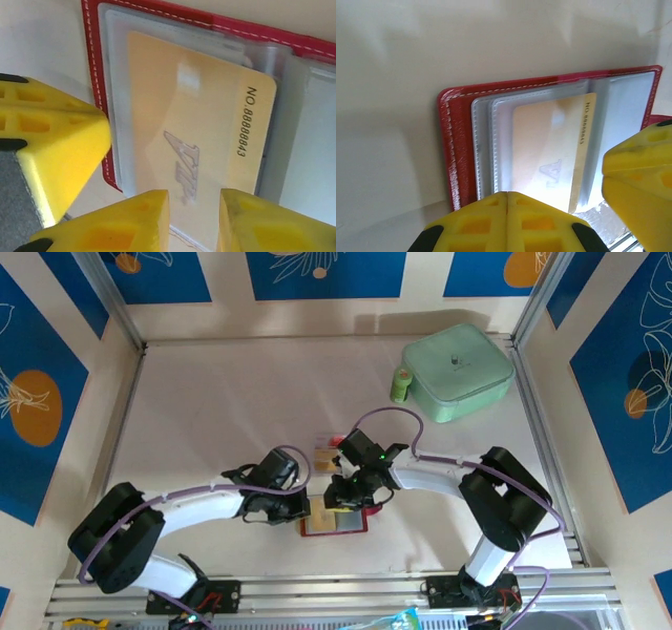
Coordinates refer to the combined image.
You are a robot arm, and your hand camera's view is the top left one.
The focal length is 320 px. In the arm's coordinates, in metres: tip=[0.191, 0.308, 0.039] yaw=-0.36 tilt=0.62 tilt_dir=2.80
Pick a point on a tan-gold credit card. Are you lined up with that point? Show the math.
Tan-gold credit card: pixel (200, 132)
Going straight down, the gripper lands at: (229, 167)
Error right in the picture ~ -0.012 m
Error up in the picture ~ 0.010 m
Picture right, in the arm's axes = (cos(yaw), sin(yaw)) = (cos(-0.36), sin(-0.36)) = (0.936, -0.352)
Picture up, in the arm's axes = (-sin(yaw), cos(yaw)) = (0.352, 0.936)
Move = error right * picture right + error up * picture up = -0.012 * (0.936, -0.352) + 0.010 * (0.352, 0.936) = (-0.008, 0.014) m
Target = tip + move = (0.191, 0.308) + (-0.008, 0.014) = (0.183, 0.322) m
Length of the move = sqrt((-0.008)**2 + 0.014**2) = 0.016 m
Lined up (within 0.02 m)? 0.016 < 0.02, so yes
